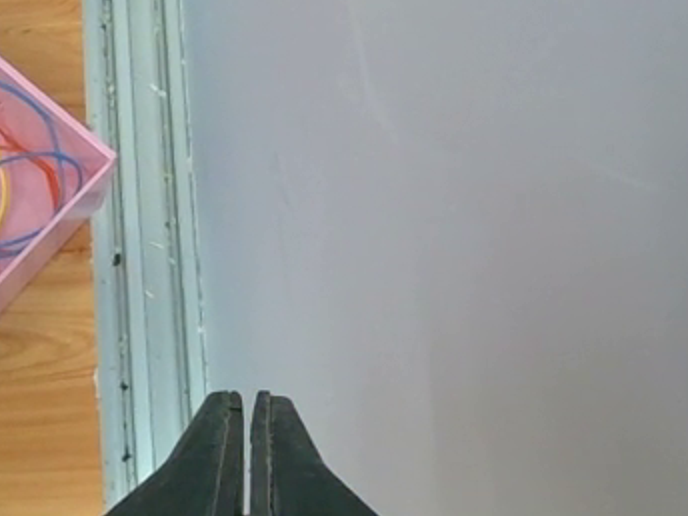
- the spot at pixel 399,71 range from camera: 28.2 cm
- the spot at pixel 461,249 observed depth: 24.7 cm
- the spot at pixel 231,453 ↔ the spot at pixel 461,249 distance: 14.7 cm
- the spot at pixel 257,315 depth value: 43.2 cm
- the spot at pixel 213,315 behind the spot at pixel 231,453 (depth): 40.7 cm
